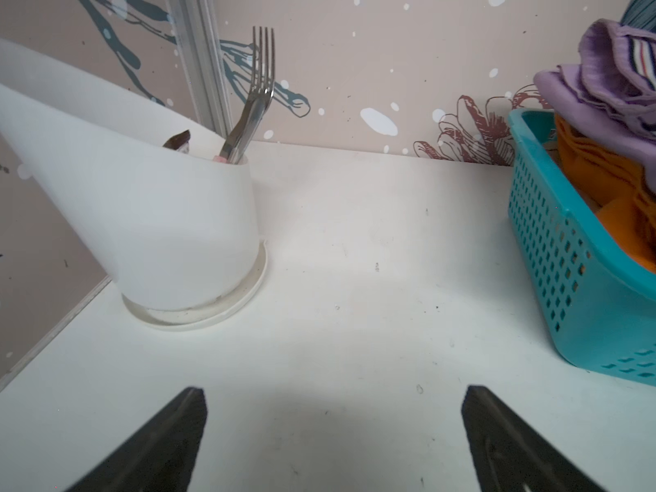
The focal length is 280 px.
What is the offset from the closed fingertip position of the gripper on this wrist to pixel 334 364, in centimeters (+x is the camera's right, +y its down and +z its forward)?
(0.2, 3.0, 10.2)

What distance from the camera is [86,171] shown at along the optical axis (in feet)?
0.442

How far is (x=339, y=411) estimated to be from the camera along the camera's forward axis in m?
0.176

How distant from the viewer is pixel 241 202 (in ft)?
0.628

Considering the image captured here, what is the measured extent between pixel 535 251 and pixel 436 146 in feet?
0.823

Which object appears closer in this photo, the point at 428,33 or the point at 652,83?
the point at 652,83

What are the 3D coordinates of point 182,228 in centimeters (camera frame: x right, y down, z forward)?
(-8.6, -1.0, 16.7)

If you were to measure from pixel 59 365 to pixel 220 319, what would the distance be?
10.9cm

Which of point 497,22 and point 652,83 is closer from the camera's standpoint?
point 652,83

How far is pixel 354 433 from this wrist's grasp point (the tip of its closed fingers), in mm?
93

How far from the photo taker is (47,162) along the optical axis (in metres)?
0.132

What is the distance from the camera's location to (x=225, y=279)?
20.7 cm

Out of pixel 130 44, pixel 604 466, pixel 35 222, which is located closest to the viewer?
pixel 604 466

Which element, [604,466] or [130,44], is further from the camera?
[130,44]

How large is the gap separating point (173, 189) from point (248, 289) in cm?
10.7

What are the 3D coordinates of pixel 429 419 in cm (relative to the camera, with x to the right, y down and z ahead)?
(6.4, 10.2, 17.2)

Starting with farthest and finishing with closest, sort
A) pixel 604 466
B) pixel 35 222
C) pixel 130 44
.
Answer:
pixel 130 44 > pixel 35 222 > pixel 604 466

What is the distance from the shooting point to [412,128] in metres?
0.425

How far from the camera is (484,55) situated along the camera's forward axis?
1.164 ft

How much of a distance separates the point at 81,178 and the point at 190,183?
0.153 ft

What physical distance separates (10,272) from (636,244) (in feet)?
1.435

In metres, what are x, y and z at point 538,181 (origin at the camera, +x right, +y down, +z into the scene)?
(0.154, -0.044, 0.194)

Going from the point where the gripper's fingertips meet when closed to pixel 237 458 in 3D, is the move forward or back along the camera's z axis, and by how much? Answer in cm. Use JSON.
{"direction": "forward", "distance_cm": 6.4}

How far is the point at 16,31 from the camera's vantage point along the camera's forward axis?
228mm

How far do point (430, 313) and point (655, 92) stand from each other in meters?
0.204

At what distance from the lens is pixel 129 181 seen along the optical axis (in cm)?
14.2

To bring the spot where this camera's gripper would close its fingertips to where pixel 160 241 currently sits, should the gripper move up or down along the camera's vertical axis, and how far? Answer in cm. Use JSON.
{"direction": "up", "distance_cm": 5.1}
